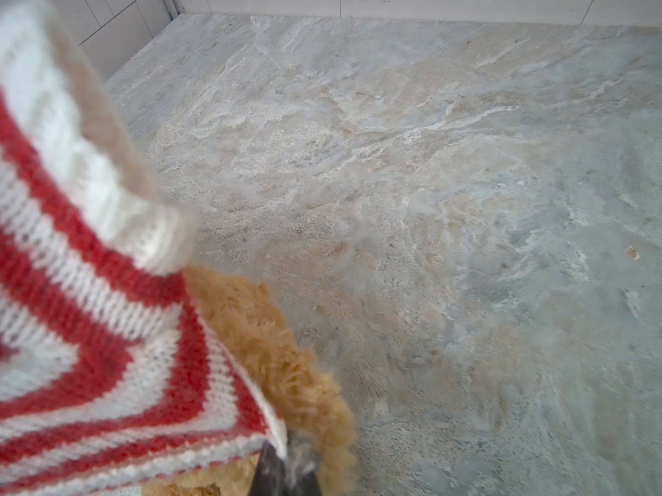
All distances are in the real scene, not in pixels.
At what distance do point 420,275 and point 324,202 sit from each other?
0.12 m

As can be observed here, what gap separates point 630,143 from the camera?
34.2 centimetres

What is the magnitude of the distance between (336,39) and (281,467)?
1.840 feet

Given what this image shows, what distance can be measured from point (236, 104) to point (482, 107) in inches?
12.42

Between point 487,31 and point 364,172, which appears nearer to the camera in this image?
point 364,172

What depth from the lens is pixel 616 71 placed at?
397 mm

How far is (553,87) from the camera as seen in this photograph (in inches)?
15.56

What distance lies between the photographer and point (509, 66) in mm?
423

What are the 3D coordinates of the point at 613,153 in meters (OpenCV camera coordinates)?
(0.248, -0.077, 0.338)

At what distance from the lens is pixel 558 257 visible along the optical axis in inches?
11.17

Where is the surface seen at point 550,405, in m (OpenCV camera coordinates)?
(0.143, 0.099, 0.226)

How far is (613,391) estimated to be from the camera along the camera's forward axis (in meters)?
0.23

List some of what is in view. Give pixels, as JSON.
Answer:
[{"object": "hem", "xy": [232, 448]}]

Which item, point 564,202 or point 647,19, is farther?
point 647,19

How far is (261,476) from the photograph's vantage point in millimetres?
67

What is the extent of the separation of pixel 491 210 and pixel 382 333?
0.15 meters

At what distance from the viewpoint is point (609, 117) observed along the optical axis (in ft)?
1.19

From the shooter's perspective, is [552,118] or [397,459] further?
[552,118]
